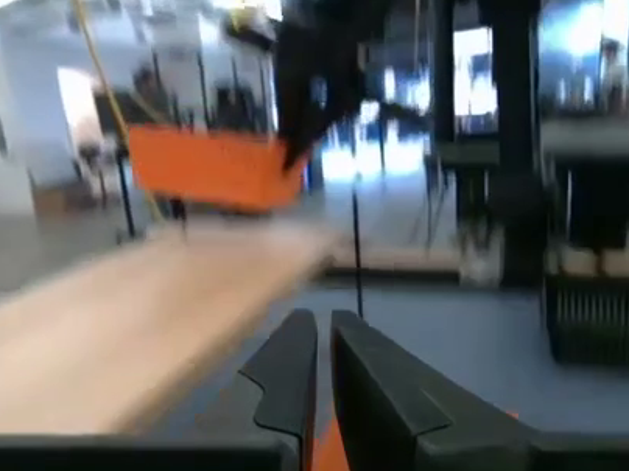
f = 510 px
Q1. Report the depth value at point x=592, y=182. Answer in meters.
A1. 0.997 m

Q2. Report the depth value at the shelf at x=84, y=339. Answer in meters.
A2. 0.269 m

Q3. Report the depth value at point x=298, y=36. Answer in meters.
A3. 0.373 m

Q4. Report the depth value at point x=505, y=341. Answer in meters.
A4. 0.564 m

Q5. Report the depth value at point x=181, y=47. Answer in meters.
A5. 4.032 m

